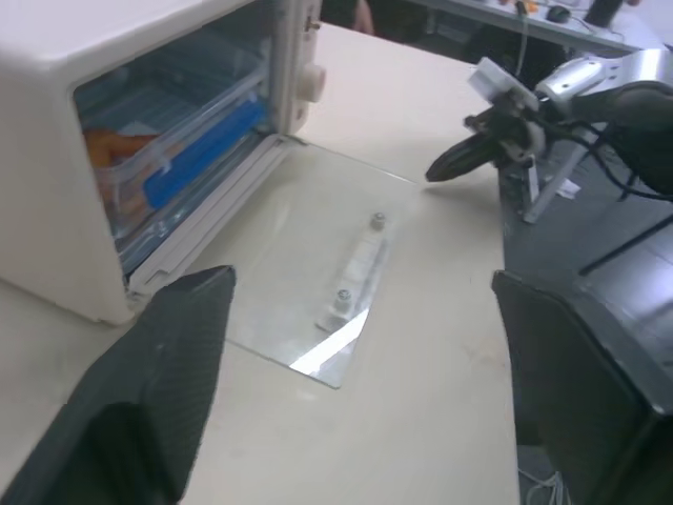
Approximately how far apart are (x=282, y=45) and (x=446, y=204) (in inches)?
8.43

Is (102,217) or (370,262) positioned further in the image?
(370,262)

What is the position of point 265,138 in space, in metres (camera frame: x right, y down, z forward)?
(-0.068, -0.111, 0.397)

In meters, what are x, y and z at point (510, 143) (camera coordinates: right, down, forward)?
(0.169, -0.108, 0.401)

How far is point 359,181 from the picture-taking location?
42.6cm

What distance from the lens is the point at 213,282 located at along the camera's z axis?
0.089m

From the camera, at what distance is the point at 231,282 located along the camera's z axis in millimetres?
102

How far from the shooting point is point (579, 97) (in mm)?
374

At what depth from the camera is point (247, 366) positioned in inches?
10.79

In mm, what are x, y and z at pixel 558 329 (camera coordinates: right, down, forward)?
(39, 13, 72)

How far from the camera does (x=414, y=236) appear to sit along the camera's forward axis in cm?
38.3

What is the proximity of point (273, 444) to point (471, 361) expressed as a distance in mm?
150

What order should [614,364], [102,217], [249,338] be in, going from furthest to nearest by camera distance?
[249,338]
[102,217]
[614,364]

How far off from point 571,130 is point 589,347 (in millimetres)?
397

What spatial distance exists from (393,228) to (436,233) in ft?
0.137

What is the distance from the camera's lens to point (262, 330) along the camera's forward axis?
294 millimetres

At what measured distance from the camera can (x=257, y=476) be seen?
231mm

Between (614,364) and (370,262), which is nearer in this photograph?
(614,364)

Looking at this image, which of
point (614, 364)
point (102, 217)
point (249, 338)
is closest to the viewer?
point (614, 364)

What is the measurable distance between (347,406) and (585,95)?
1.122 ft

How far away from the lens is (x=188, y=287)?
0.265ft

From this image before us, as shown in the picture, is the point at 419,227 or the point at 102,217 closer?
the point at 102,217

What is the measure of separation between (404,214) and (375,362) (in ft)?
0.544
